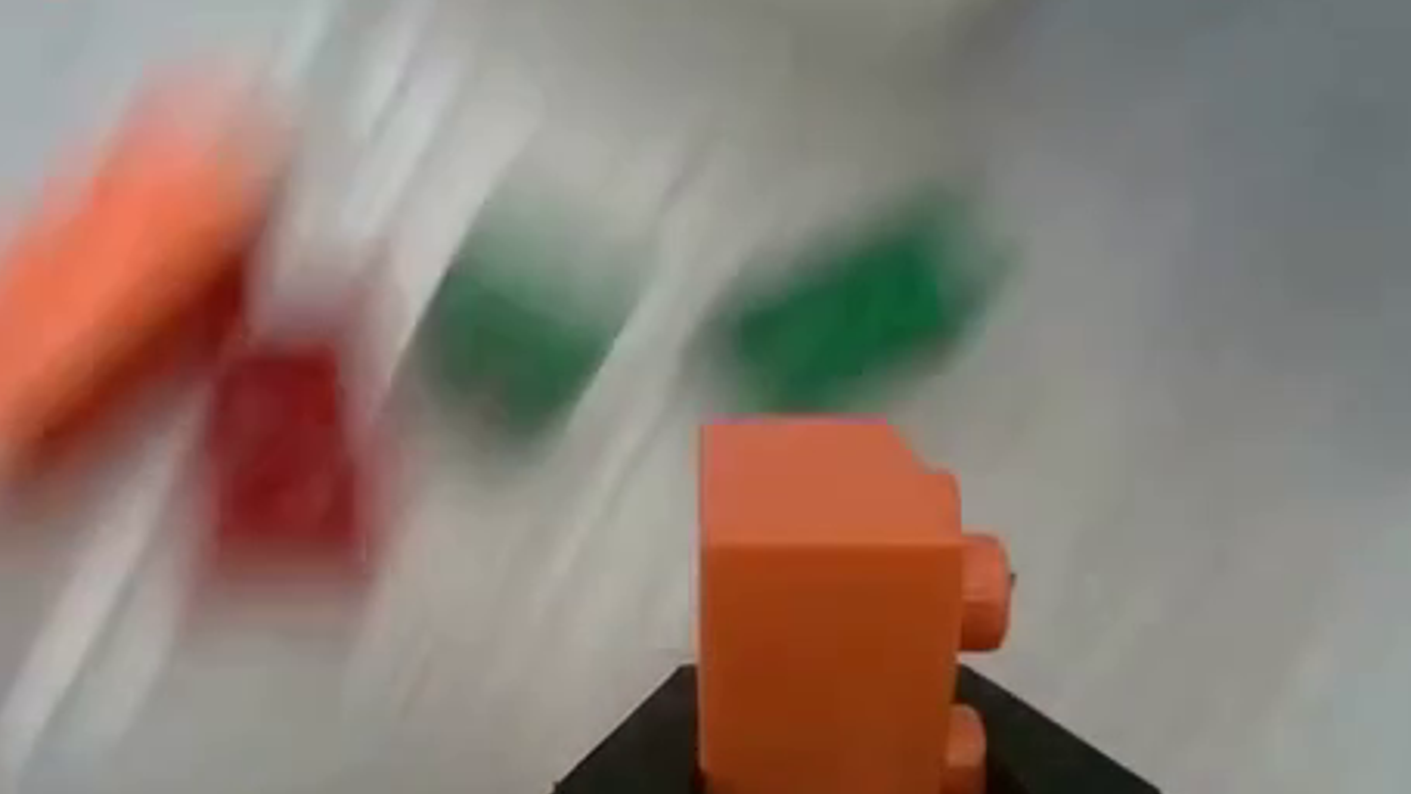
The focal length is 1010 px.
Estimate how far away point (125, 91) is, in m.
0.188
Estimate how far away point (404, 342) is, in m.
0.201
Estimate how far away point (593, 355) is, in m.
0.216
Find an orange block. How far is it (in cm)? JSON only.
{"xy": [885, 547], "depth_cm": 7.2}
